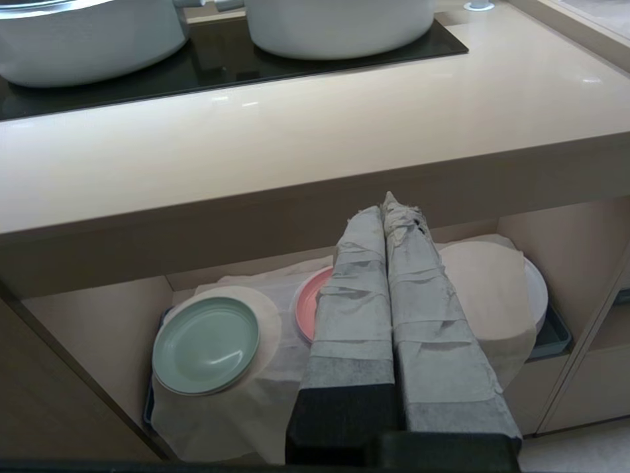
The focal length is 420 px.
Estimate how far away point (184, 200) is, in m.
0.412
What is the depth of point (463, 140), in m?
0.451
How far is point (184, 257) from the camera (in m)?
0.455
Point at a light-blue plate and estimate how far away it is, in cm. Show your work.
Position in the image: (206, 342)
Endpoints: (154, 346), (258, 346)
Size in pixels = 258 - 154 = 104 px
Real size ≈ 18.9 cm
Distance from the camera = focal length × real size / size in pixels = 420 × 18.9 / 104 = 76.3 cm
